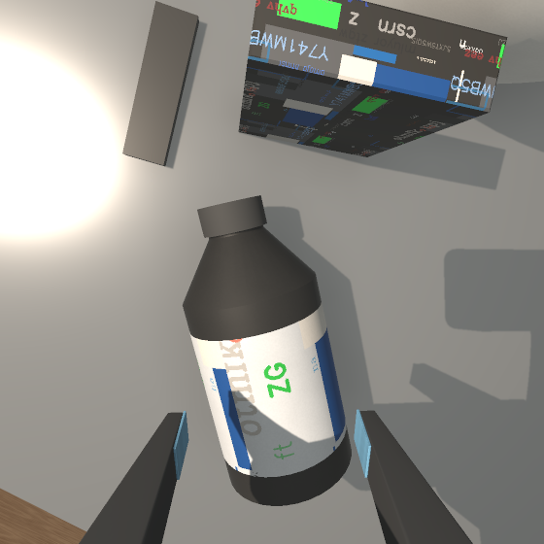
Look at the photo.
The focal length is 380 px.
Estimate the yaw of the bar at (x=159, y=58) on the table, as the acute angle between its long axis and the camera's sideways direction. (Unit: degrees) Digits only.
74
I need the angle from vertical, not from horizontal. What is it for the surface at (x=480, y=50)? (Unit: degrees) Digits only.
90
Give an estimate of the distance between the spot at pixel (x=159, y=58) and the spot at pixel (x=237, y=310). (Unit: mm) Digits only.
130
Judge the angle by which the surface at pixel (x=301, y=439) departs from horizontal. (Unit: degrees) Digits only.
12
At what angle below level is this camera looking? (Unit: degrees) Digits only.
79
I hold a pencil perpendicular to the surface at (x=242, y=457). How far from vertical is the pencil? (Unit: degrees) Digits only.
40
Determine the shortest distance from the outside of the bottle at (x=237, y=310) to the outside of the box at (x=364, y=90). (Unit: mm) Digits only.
32
